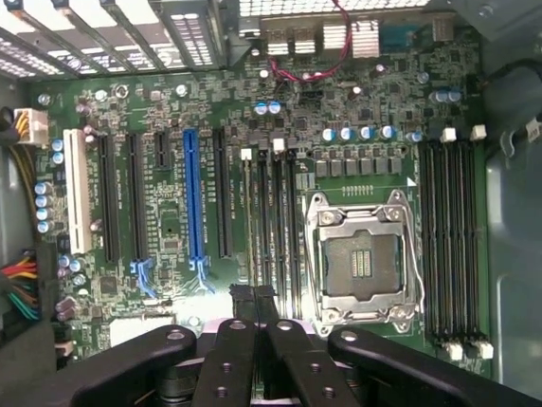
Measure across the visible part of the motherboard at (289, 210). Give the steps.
Physical size ≈ 31.6 cm
Edge pixels: (40, 222), (485, 201)
Size in pixels = √((485 − 40)² + (222 − 201)²) = 445 px
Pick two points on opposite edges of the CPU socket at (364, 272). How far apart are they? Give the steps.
Physical size ≈ 8.3 cm
Edge pixels: (362, 205), (366, 323)
Size in pixels = √((366 − 362)² + (323 − 205)²) = 118 px
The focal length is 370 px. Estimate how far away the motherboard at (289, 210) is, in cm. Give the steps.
Depth = focal length × physical size ÷ size in pixels = 370 × 31.6 ÷ 445 = 26.3 cm
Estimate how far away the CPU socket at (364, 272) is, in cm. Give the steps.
Depth = focal length × physical size ÷ size in pixels = 370 × 8.3 ÷ 118 = 26.0 cm
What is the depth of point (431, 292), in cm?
26.1
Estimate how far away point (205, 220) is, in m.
0.269
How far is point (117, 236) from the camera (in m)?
0.269
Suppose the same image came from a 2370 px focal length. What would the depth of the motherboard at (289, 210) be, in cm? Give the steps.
Depth = focal length × physical size ÷ size in pixels = 2370 × 31.6 ÷ 445 = 168.3 cm
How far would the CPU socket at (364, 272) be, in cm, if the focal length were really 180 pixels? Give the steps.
Depth = focal length × physical size ÷ size in pixels = 180 × 8.3 ÷ 118 = 12.7 cm
